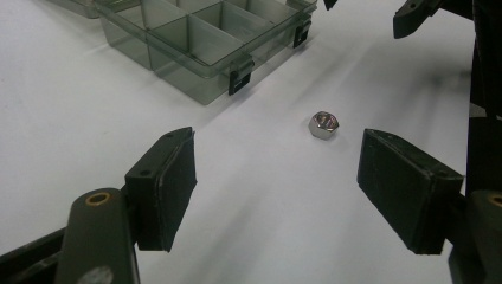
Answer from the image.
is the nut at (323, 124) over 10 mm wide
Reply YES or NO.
YES

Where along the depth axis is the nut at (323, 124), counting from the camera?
Looks like 8.2 in.

